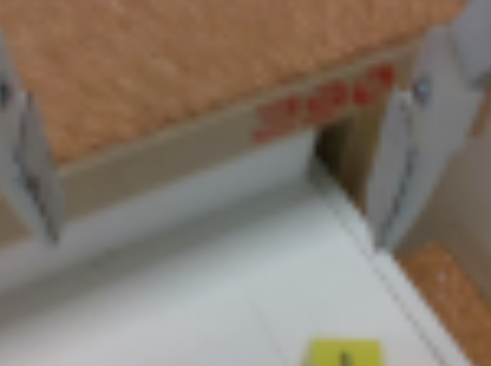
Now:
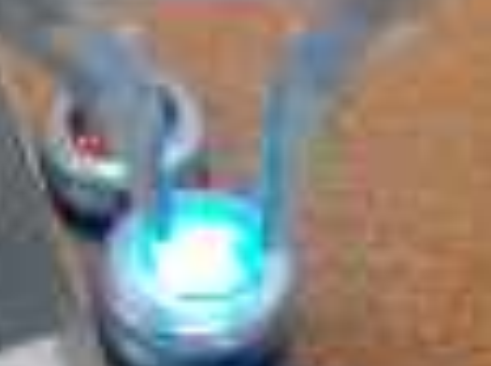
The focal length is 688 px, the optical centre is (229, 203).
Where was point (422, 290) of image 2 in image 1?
out of view
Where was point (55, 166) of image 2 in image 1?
out of view
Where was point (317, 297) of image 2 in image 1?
out of view
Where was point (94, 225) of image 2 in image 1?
out of view
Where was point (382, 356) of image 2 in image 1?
out of view
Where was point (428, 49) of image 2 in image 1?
out of view
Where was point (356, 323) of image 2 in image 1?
out of view
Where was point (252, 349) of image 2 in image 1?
out of view
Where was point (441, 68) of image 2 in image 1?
out of view
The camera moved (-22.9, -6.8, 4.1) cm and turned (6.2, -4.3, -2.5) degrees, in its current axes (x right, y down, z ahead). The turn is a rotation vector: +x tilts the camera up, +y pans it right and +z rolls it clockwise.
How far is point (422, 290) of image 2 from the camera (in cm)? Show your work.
Match in image 1: out of view, so can't triangulate
Estimated depth ≈ 27.1 cm
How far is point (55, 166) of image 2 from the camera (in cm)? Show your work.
Match in image 1: out of view, so can't triangulate
Estimated depth ≈ 26.8 cm
